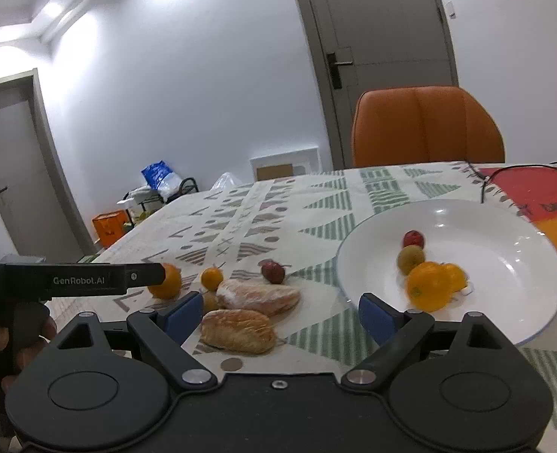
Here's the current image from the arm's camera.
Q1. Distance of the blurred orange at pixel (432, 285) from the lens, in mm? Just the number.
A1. 177

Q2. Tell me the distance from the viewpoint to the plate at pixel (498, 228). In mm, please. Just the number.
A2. 220

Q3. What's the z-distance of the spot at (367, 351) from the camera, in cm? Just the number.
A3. 18.1

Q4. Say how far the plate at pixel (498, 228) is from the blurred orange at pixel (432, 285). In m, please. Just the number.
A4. 0.125

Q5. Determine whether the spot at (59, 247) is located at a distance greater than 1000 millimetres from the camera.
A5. yep

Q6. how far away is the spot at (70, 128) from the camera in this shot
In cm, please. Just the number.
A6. 202.8

